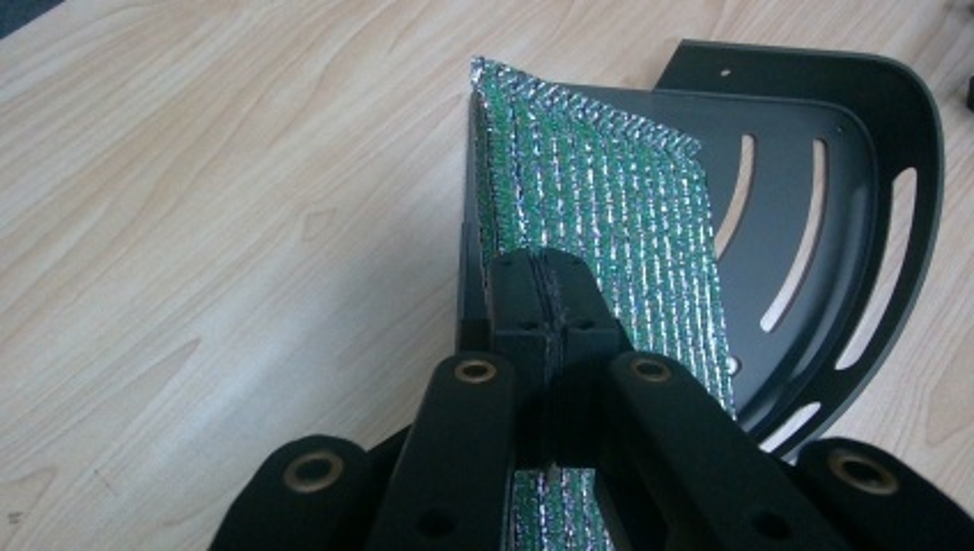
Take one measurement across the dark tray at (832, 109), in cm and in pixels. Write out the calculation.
Actual size ≈ 15.8 cm
Edges: (730, 45), (883, 356)
Size in the image = √((883 - 730)² + (356 - 45)²) = 347 px
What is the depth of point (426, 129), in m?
0.26
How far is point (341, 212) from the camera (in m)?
0.24
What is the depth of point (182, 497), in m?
0.20
